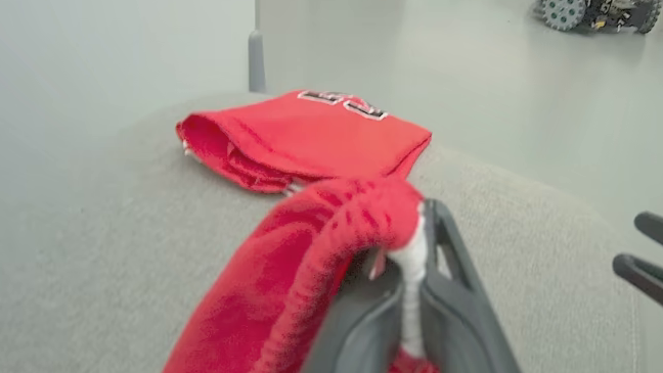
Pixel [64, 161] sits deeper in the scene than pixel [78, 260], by 0.11 meters.
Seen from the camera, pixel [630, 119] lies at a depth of 1.59 meters.
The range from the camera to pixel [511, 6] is 2.58 meters.
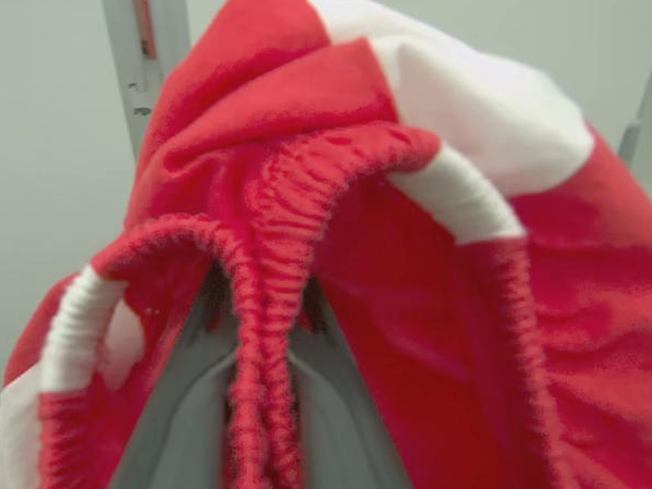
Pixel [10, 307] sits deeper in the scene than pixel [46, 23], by 0.12 meters.
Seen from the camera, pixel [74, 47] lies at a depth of 0.50 meters.
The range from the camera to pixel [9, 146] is 0.51 meters.
